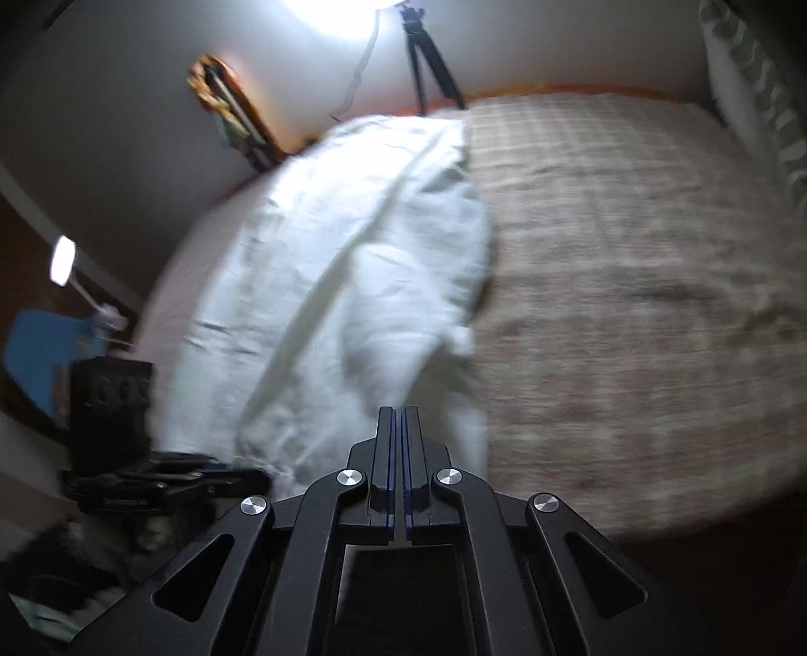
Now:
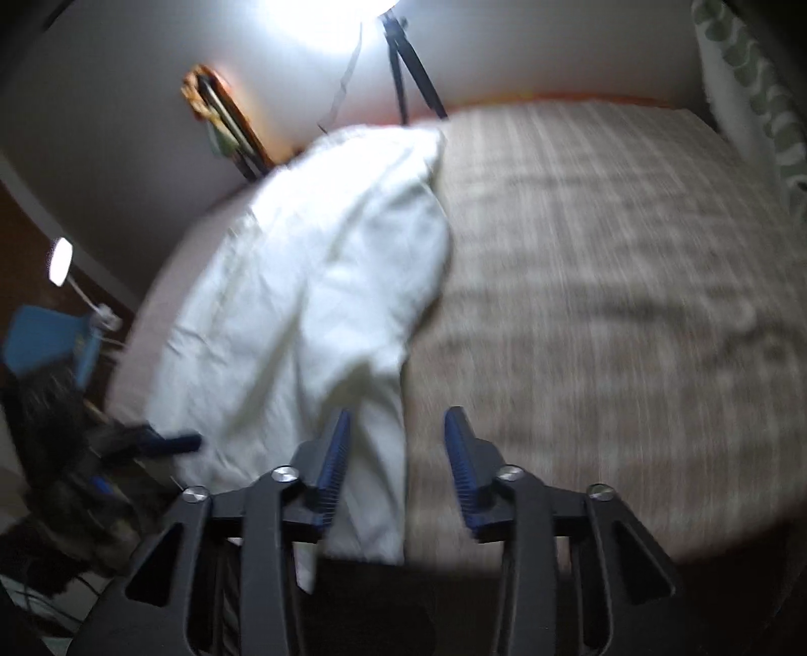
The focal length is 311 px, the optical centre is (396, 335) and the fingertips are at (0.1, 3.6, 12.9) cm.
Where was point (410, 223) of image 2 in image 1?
[451, 208]
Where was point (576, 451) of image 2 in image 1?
[633, 424]
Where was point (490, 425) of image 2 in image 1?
[556, 402]
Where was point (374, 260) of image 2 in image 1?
[417, 245]
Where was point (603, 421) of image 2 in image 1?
[654, 396]
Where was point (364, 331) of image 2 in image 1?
[419, 316]
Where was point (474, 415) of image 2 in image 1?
[541, 392]
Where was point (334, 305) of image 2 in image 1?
[379, 291]
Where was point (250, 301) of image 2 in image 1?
[280, 290]
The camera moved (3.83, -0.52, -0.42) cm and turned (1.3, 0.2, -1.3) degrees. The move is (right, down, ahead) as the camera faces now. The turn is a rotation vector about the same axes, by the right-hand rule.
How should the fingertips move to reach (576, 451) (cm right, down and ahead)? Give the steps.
Same point in image 1: (633, 424)
Lens distortion: too large to triangulate
Depth ≈ 13.7 cm
Right of the camera ≈ 9.5 cm
Down from the camera ≈ 6.2 cm
From the fingertips = (right, down, depth) - fingertips = (9.5, 6.2, 13.7) - (0.1, 3.6, 12.9) = (9.4, 2.6, 0.8) cm
Is that point where the fingertips would close? no
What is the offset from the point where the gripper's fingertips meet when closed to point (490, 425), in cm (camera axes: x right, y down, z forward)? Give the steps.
Same point in image 1: (556, 402)
Lens distortion: too large to triangulate
Depth ≈ 16.5 cm
Right of the camera ≈ 5.3 cm
Down from the camera ≈ 5.1 cm
From the fingertips = (right, down, depth) - fingertips = (5.3, 5.1, 16.5) - (0.1, 3.6, 12.9) = (5.2, 1.5, 3.6) cm
Is that point where the fingertips would close? no
